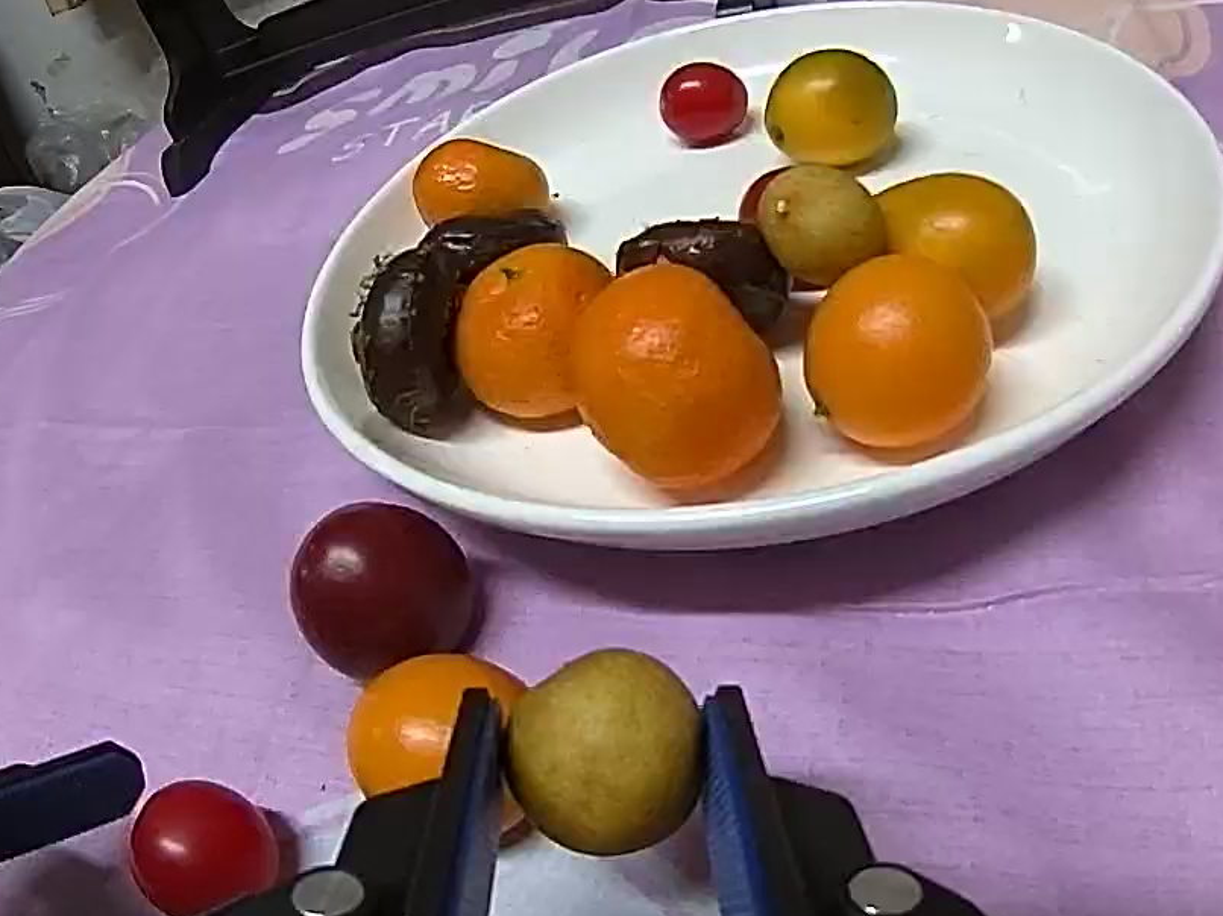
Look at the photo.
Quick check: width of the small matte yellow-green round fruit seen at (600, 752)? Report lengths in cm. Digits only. 2.4
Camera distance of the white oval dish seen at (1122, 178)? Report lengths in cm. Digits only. 22.0
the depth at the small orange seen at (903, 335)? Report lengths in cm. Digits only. 16.8
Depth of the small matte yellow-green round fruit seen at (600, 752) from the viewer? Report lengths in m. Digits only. 0.108
